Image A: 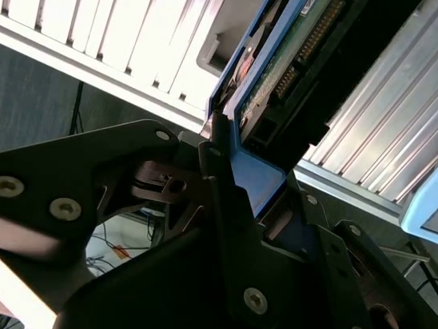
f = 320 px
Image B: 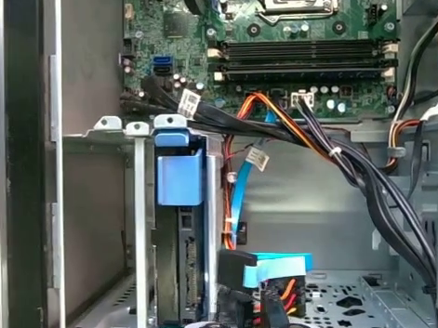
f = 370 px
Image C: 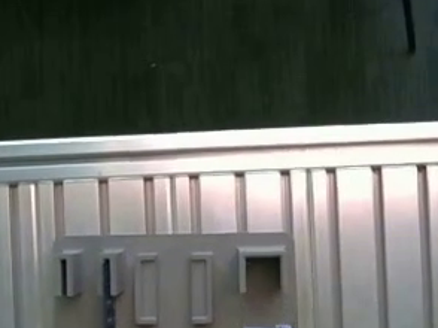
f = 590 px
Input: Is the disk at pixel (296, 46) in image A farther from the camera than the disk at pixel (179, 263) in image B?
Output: no
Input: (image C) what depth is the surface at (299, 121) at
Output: around 133.0 cm
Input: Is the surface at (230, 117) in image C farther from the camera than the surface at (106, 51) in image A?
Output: yes
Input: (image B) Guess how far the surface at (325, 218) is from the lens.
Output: around 34.2 cm
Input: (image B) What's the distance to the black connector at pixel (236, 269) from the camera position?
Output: around 14.0 cm
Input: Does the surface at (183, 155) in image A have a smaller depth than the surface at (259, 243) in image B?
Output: yes
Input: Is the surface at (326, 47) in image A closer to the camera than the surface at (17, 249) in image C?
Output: yes
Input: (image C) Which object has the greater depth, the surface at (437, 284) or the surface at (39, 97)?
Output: the surface at (39, 97)
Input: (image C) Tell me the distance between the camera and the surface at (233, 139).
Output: around 51.6 cm
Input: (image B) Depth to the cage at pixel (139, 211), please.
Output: around 20.0 cm
